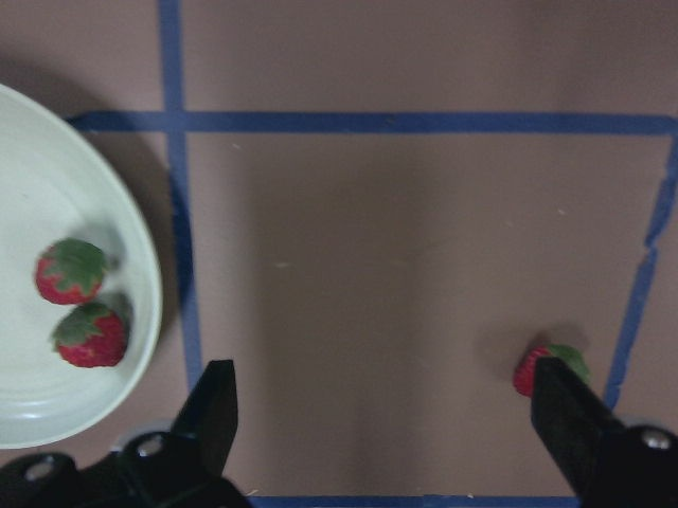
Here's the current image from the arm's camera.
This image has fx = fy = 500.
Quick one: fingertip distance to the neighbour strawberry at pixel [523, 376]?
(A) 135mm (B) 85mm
A
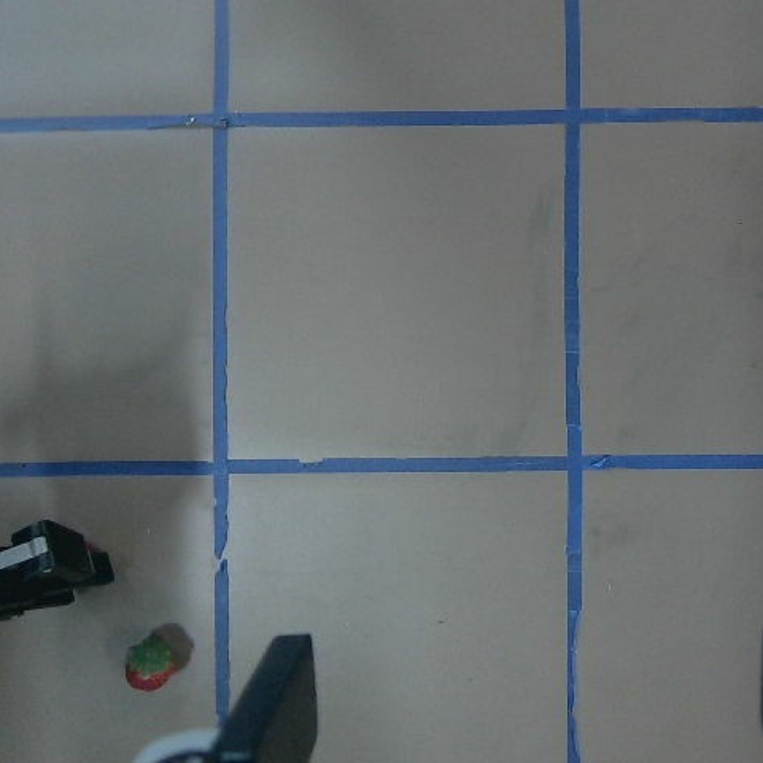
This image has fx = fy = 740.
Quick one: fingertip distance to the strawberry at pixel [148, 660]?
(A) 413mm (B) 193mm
A
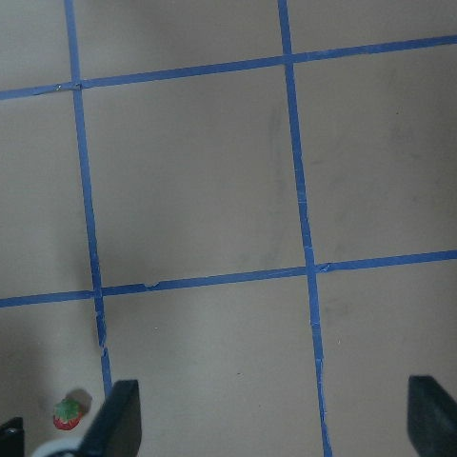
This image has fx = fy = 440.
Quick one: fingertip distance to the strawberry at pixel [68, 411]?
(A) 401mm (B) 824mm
A
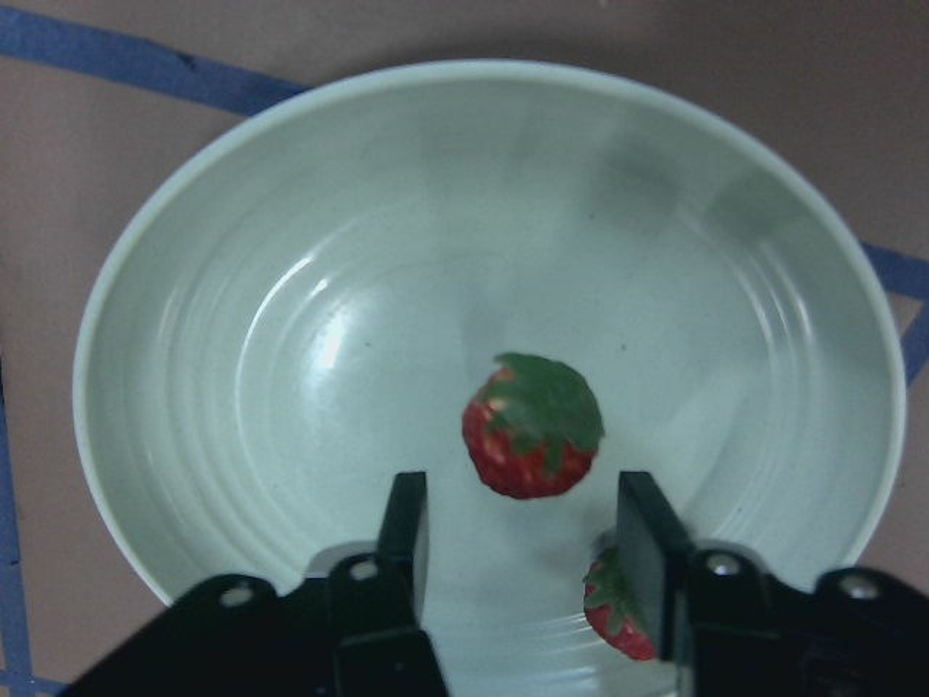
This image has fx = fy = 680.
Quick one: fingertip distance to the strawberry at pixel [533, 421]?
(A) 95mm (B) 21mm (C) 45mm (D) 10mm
B
